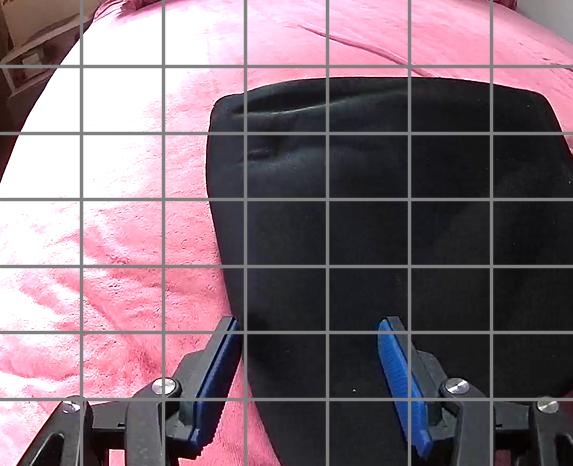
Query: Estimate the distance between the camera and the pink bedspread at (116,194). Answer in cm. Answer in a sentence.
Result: The pink bedspread at (116,194) lies at roughly 24.9 cm from the camera.
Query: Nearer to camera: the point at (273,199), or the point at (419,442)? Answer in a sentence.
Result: Between the point at (273,199) and the point at (419,442), the one that comes first in depth is the point at (419,442).
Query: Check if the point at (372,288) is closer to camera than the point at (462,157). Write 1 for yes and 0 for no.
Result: 1
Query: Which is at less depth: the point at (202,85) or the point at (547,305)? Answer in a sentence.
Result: Of the point at (547,305) and the point at (202,85), the one nearer the lens is the point at (547,305).
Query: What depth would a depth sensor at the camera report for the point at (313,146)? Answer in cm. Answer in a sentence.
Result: From where the picture was taken, the point at (313,146) is about 17.8 cm away.
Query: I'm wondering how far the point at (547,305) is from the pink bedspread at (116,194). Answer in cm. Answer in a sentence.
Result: From the pink bedspread at (116,194) to the point at (547,305) it is 31.1 cm.
